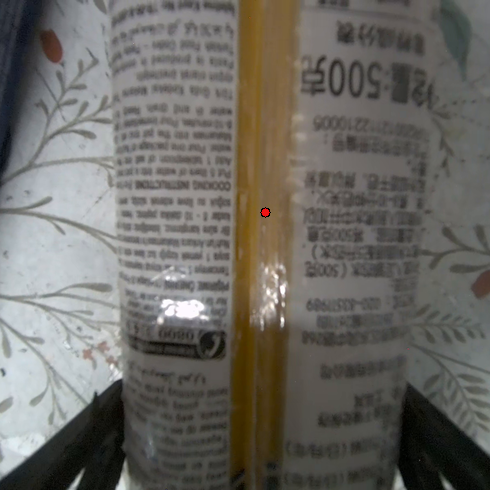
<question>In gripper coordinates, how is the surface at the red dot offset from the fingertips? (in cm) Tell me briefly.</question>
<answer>Estimate: 0.2 cm right, 6.4 cm up and 0.1 cm back.</answer>
